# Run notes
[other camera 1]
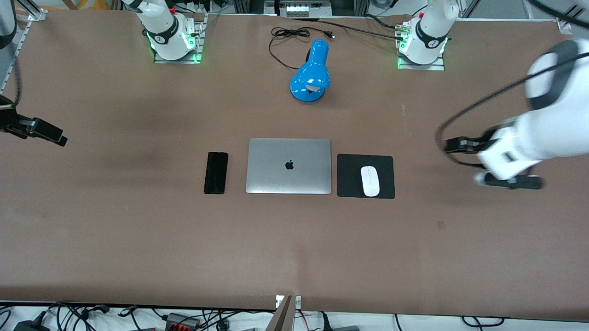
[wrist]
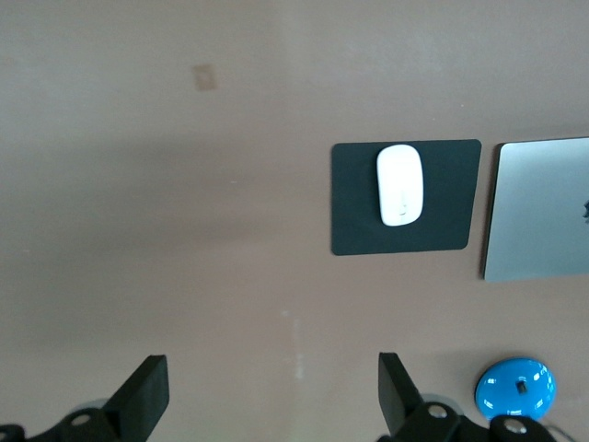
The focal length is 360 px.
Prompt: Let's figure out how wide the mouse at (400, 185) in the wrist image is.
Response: 6.1 centimeters wide.

